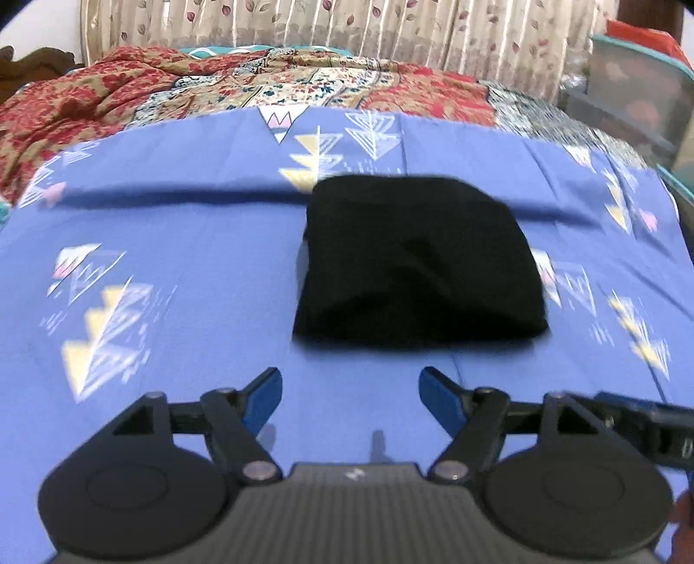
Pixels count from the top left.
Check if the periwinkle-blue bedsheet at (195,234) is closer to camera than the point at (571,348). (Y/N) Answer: N.
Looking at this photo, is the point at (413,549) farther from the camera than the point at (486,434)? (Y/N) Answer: N.
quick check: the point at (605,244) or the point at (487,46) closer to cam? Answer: The point at (605,244).
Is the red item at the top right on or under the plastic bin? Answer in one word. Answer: On
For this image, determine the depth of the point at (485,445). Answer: Approx. 6.6 centimetres.
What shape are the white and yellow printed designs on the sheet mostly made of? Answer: They are mostly made of triangles.
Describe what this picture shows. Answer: A gripper with two blue-tipped fingers faces a folded black cloth on a blue patterned sheet, with colourful fabrics, a curtain and plastic bins behind.
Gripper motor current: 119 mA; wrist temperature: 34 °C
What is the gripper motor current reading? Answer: The gripper motor current is 119 mA.
